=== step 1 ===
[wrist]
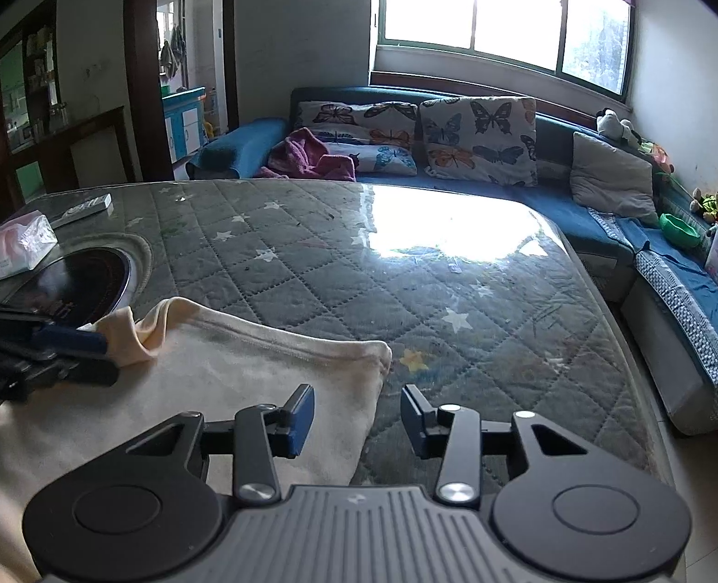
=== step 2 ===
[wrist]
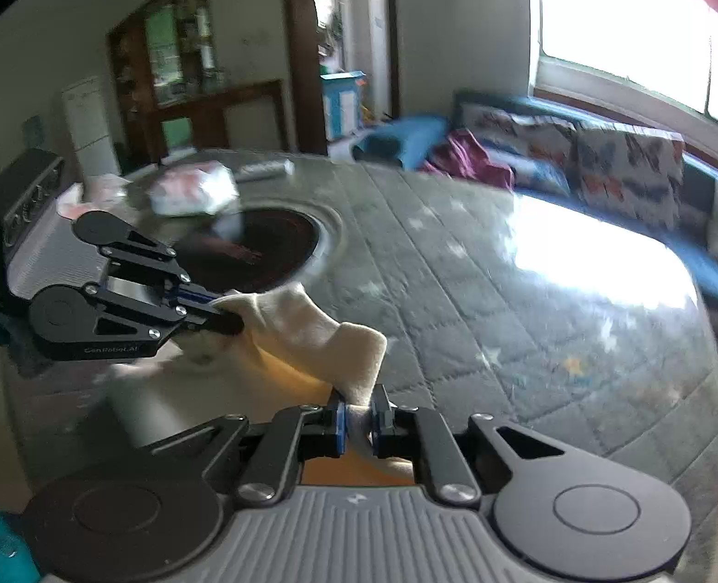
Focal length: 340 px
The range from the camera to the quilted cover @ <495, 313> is 29.3 cm.
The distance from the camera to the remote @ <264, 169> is 59.7 cm.
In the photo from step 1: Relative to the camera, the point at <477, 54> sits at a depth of 194.3 cm.
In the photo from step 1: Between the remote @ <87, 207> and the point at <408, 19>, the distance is 246.3 cm.
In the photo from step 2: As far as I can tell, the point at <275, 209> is 48.9 cm from the camera.
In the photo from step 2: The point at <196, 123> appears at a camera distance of 252.4 cm.
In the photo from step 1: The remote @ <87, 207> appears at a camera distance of 43.8 cm.
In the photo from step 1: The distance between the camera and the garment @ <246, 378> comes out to 21.5 cm.
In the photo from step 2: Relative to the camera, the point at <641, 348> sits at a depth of 24.3 cm.
